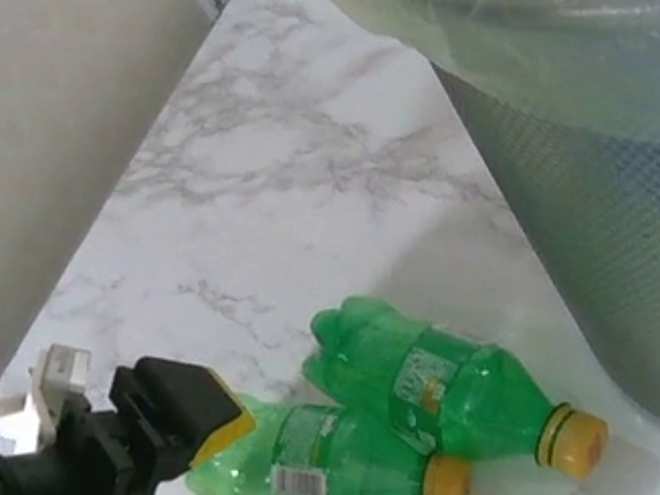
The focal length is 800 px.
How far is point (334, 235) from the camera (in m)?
0.55
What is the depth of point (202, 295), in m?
0.59
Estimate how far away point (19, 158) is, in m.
0.72
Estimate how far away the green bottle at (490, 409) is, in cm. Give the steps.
Real span ≈ 15.3 cm
Opposite edges: (319, 343), (601, 453)
Span in pixels = √((601 - 319)² + (453 - 343)²) = 303 px
Depth = focal length · real span / span in pixels = 800 · 15.3 / 303 = 40.4 cm
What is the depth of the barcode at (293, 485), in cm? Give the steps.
Real span ≈ 2.9 cm
Opposite edges: (271, 483), (325, 488)
Span in pixels = √((325 - 271)² + (488 - 483)²) = 54 px
Depth = focal length · real span / span in pixels = 800 · 2.9 / 54 = 43.0 cm
